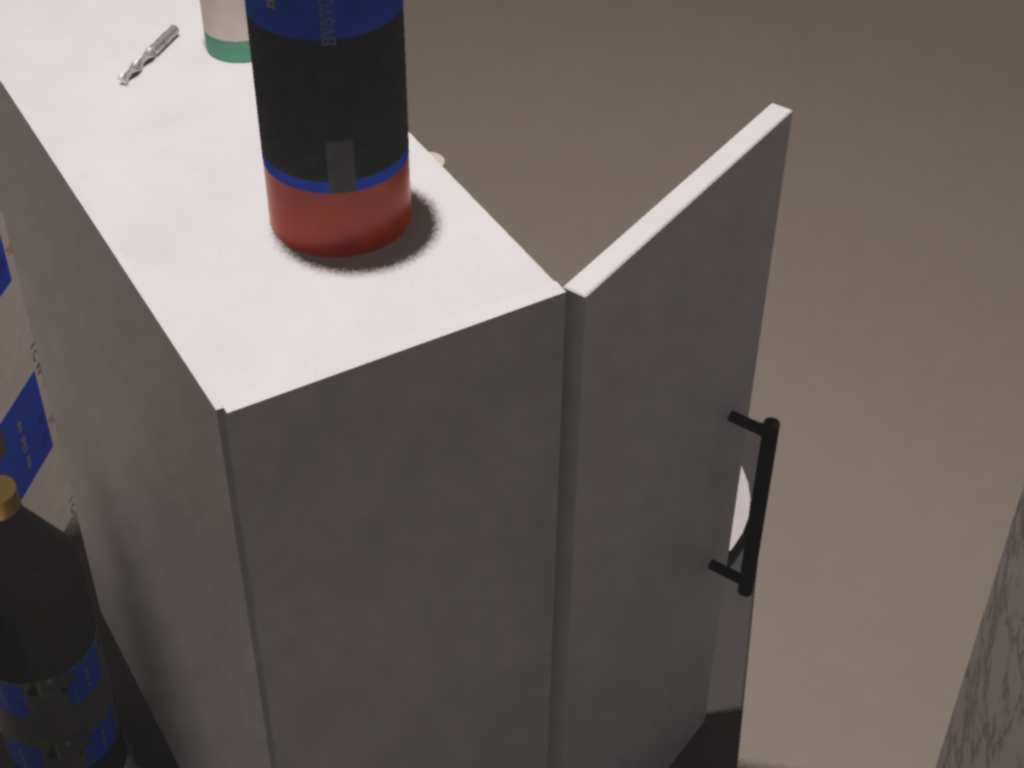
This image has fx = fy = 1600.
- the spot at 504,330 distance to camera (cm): 80.2
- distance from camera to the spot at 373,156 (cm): 79.6
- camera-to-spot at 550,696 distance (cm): 103.3
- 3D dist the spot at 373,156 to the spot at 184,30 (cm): 27.2
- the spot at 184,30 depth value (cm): 100.5
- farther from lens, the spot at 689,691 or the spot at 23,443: spot at 23,443
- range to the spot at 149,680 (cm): 128.1
